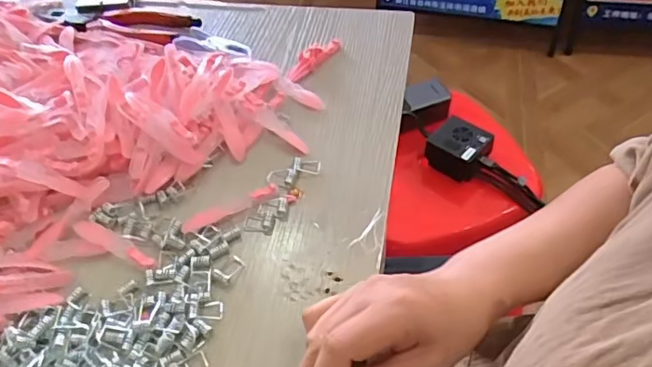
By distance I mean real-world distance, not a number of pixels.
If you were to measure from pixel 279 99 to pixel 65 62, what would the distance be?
0.618 ft

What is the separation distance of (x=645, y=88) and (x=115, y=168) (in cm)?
169.8

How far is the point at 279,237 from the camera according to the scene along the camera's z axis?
1.253 feet

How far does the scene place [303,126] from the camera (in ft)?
1.479

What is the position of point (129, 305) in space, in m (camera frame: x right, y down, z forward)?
(-0.132, 0.081, 0.349)

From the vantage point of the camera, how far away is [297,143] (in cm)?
43.5

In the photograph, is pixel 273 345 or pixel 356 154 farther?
pixel 356 154

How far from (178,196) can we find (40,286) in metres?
0.113

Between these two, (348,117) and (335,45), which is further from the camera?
(335,45)

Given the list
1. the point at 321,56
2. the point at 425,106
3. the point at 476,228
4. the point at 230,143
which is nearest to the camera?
the point at 230,143

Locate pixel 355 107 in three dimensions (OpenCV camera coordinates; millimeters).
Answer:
(26, -68, 470)

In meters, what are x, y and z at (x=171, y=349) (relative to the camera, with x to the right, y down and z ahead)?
(-0.097, 0.104, 0.327)

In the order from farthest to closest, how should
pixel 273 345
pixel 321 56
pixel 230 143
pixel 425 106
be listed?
1. pixel 425 106
2. pixel 321 56
3. pixel 230 143
4. pixel 273 345

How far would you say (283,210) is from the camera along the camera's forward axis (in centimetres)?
39.5

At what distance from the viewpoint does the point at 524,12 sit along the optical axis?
5.756 feet

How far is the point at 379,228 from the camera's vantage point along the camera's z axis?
385 millimetres

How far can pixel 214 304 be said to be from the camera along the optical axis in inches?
13.70

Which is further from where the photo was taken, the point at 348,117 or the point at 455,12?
the point at 455,12

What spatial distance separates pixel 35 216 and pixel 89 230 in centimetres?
5.2

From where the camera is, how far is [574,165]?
1525 millimetres

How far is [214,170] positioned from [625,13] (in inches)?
69.22

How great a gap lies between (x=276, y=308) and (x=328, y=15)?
0.335 m

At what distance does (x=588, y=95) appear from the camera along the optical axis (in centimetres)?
164.6
